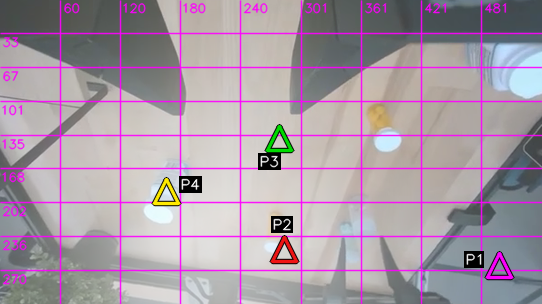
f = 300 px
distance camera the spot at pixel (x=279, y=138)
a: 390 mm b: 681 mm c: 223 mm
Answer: a
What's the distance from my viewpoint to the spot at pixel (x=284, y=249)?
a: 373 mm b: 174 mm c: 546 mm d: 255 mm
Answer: c
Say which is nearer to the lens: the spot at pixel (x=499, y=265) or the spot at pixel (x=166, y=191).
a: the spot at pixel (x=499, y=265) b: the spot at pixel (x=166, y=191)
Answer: b
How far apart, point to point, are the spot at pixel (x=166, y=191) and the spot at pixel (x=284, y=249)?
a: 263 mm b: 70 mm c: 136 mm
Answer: a
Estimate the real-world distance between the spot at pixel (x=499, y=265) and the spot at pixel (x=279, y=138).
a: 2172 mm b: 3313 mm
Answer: a
